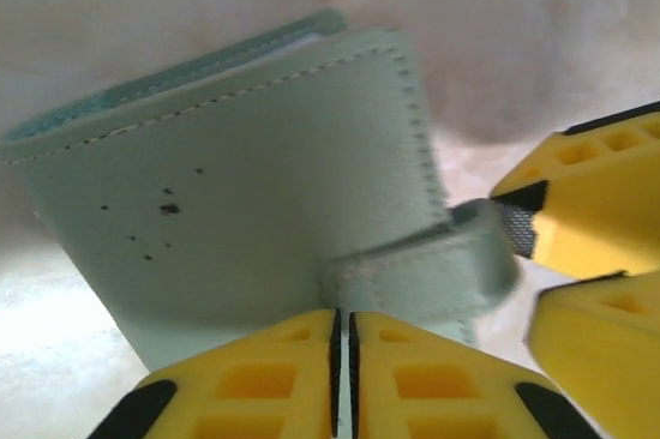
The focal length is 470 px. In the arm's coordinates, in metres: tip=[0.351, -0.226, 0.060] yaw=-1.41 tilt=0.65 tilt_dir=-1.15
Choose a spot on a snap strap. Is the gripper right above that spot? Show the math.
Snap strap: pixel (429, 271)
Where the gripper would land: (246, 246)
Error right in the image ≈ 0.014 m
Error up in the image ≈ 0.012 m, after correcting for the viewing angle (in raw pixels, the point is below the landing spot)
Image right, in the arm's axes = (cos(yaw), sin(yaw)) = (cos(-1.41), sin(-1.41)) = (0.160, -0.987)
Image up, in the arm's axes = (-sin(yaw), cos(yaw)) = (0.987, 0.160)
Move = error right × image right + error up × image up = 0.014 × (0.160, -0.987) + 0.012 × (0.987, 0.160) = (0.014, -0.012) m
New position = tip + move = (0.351, -0.226) + (0.014, -0.012) = (0.365, -0.238) m
Length of the move = √(0.014² + (-0.012)²) = 0.018 m
Lined up (within 0.02 m)? 0.018 < 0.02, so yes
